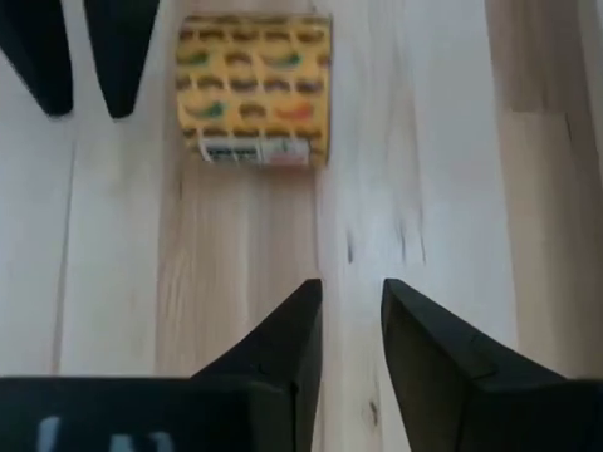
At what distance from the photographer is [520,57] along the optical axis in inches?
8.62

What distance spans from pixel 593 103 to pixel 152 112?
0.209 m

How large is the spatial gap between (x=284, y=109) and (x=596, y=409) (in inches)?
5.45

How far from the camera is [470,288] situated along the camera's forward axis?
0.646 feet

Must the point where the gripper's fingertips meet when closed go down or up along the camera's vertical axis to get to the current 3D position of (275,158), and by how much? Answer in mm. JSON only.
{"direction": "up", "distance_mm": 48}

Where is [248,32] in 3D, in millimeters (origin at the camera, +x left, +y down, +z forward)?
(20, -73, 155)

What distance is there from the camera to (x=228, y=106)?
0.509 ft

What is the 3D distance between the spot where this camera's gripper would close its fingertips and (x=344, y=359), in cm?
9.4

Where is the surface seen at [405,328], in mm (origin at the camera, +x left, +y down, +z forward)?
(-22, 21, 84)

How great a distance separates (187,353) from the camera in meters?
0.191

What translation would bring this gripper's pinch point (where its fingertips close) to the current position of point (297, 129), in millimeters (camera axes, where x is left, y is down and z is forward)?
(16, -57, 49)

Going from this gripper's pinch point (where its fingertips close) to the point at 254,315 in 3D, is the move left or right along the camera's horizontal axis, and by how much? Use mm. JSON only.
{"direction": "left", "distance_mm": 37}

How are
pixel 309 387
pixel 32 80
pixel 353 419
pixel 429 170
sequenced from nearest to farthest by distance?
pixel 309 387 < pixel 32 80 < pixel 353 419 < pixel 429 170

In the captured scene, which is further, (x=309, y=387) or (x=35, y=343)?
(x=35, y=343)

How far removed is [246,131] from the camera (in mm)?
158

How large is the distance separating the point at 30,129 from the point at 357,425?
216 mm

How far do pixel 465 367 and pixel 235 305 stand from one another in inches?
5.76

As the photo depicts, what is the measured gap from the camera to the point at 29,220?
0.662ft

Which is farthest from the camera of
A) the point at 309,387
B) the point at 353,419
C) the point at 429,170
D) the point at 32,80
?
the point at 429,170

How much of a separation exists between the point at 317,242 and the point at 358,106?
0.076 m

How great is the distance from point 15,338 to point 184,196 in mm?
101

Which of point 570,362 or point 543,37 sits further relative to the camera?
point 543,37

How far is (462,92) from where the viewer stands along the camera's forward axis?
0.215 metres

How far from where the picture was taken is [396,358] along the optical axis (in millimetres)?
91

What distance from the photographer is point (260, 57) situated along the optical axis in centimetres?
15.4

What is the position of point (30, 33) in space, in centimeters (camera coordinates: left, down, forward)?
(8.9, -6.4, 13.7)

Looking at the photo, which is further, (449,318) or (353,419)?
(353,419)
